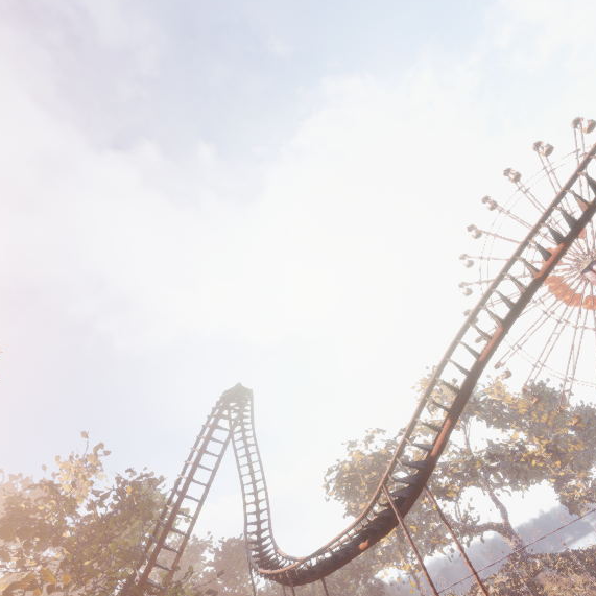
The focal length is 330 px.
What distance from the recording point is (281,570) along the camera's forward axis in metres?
20.2

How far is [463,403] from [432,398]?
190 feet

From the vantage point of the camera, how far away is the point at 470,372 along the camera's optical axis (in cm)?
1404

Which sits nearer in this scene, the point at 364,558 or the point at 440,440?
the point at 440,440

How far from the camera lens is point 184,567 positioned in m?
79.8

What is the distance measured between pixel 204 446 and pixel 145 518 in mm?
8596

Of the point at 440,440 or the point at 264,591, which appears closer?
the point at 440,440

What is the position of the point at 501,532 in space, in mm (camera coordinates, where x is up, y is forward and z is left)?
(-35410, 49473, -30777)

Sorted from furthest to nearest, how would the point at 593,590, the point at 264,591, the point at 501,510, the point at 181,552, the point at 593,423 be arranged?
the point at 264,591
the point at 593,423
the point at 501,510
the point at 593,590
the point at 181,552

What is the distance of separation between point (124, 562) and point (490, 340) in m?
26.4

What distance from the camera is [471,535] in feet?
177

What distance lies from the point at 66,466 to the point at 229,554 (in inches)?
2181

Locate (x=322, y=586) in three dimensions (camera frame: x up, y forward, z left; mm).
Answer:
(-57854, 67432, -5027)

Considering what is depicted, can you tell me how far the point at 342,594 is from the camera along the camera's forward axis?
70.7 metres

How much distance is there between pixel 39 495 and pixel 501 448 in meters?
89.6

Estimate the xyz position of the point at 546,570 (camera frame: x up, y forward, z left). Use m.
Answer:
(-34.74, 41.67, -31.74)

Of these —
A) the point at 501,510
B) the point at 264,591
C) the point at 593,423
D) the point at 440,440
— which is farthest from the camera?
the point at 264,591

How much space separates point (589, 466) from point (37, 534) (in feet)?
294

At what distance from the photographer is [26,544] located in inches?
780

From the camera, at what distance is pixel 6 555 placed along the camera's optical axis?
2127 cm

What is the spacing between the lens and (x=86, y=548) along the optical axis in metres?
20.5

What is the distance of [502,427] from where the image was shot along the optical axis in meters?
71.6
